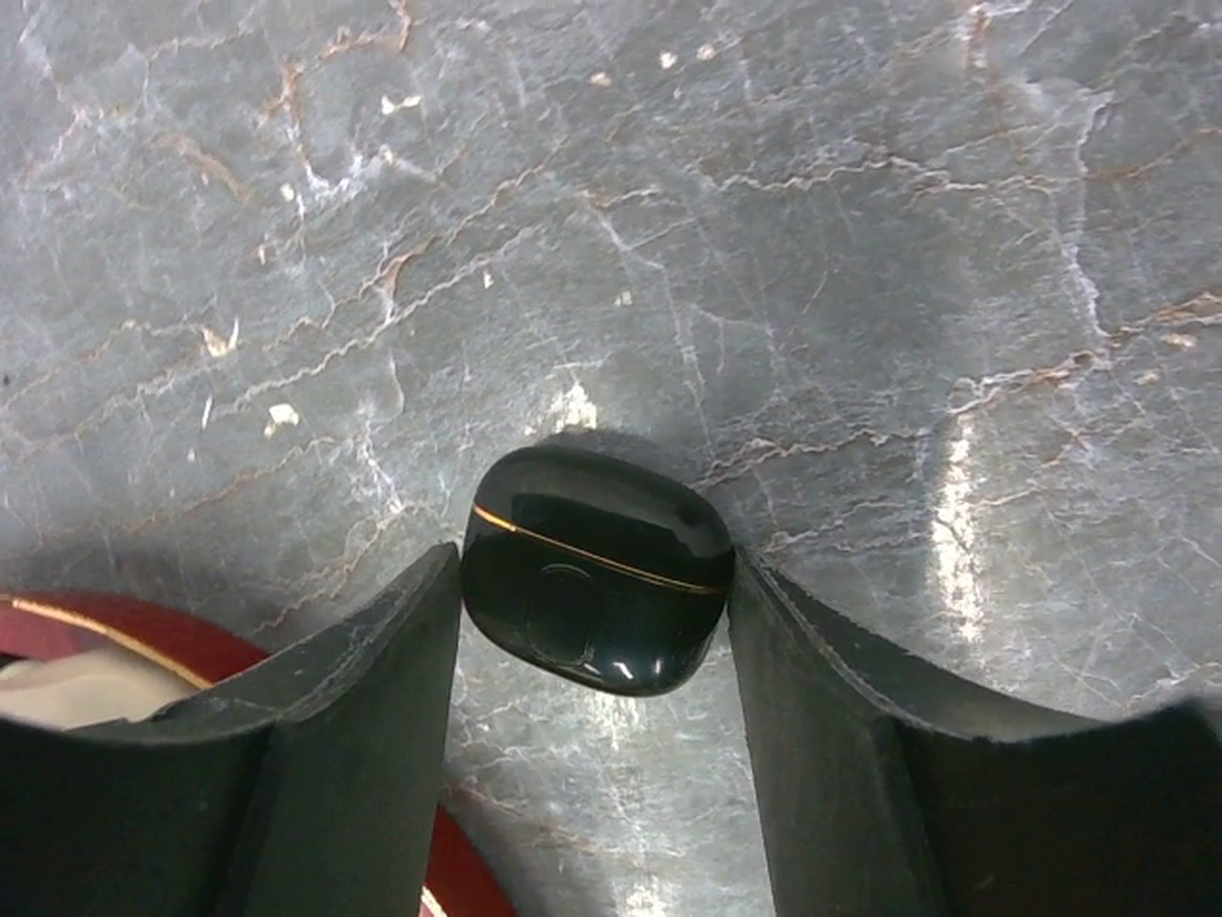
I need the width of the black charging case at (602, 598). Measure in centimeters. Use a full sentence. To fit around the black charging case at (602, 598), the fingers should spread 5.0 cm.
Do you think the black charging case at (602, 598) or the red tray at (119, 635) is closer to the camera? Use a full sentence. Comparing the black charging case at (602, 598) and the red tray at (119, 635), the smaller distance from the camera belongs to the black charging case.
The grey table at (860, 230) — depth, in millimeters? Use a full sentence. The grey table at (860, 230) is at a depth of 135 mm.
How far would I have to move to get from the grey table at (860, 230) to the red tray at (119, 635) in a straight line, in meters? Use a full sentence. A string stretched from the grey table at (860, 230) to the red tray at (119, 635) would measure 0.182 m.
